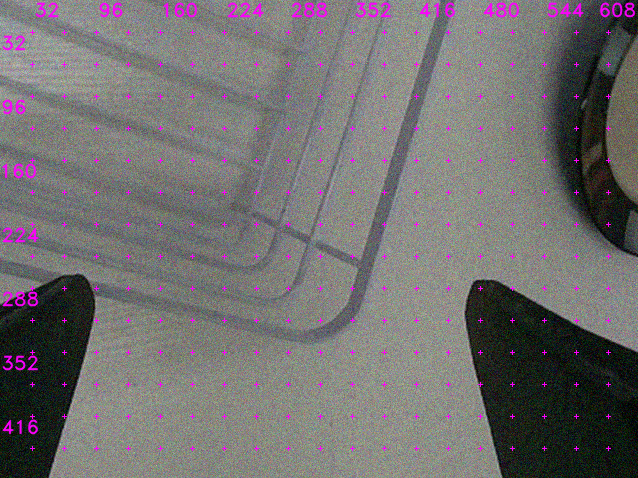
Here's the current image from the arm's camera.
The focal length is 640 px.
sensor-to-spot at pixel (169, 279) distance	32 cm
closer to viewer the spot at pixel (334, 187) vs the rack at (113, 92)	the rack at (113, 92)
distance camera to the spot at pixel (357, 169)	36 cm
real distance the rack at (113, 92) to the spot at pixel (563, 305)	32 cm
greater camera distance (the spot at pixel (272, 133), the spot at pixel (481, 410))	the spot at pixel (481, 410)
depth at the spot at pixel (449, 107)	37 cm
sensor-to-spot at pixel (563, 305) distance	44 cm
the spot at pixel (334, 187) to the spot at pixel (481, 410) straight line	18 cm
